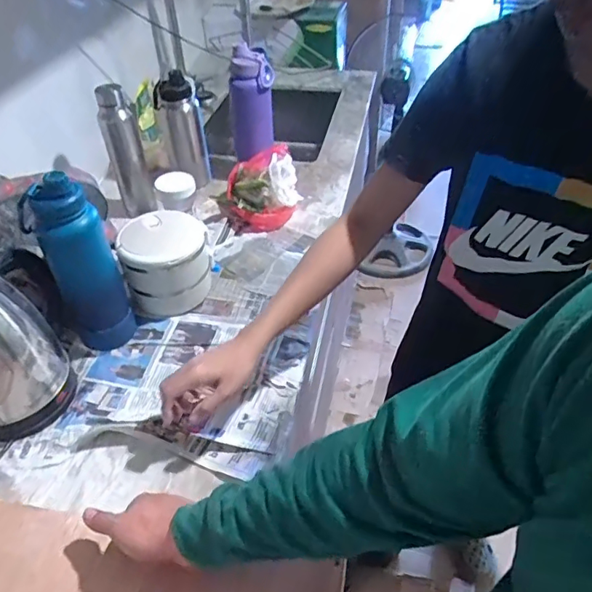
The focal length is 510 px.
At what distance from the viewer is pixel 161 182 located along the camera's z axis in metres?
1.032

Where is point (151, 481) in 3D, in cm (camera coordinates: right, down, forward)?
(-19.2, 24.6, 67.8)

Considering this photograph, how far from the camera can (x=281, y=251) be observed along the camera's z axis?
1024mm

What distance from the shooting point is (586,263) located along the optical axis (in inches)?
25.91

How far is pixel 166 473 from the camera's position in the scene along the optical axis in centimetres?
68.4

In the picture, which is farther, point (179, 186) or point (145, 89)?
point (145, 89)

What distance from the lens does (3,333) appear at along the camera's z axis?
683 mm

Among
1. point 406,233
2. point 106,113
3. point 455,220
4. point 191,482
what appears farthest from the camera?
point 406,233

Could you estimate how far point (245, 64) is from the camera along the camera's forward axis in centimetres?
110.7

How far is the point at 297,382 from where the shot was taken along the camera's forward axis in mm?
787

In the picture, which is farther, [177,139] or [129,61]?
[129,61]

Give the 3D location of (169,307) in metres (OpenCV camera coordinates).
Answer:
(-0.221, 0.020, 0.888)

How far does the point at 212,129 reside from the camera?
5.289ft

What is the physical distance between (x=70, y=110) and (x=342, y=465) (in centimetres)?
106.4

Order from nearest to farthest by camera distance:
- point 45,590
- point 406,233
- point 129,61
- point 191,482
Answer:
point 45,590
point 191,482
point 129,61
point 406,233

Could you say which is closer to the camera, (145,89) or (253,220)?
(253,220)

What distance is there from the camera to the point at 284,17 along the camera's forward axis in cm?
184.6

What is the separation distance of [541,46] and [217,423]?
61.4cm

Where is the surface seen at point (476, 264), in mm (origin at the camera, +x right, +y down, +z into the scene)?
(262, -46, 740)

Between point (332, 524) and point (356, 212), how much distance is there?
43.2 cm

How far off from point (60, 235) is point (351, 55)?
6.547 feet

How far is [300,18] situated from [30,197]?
1.531 metres

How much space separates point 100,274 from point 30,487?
1.025ft
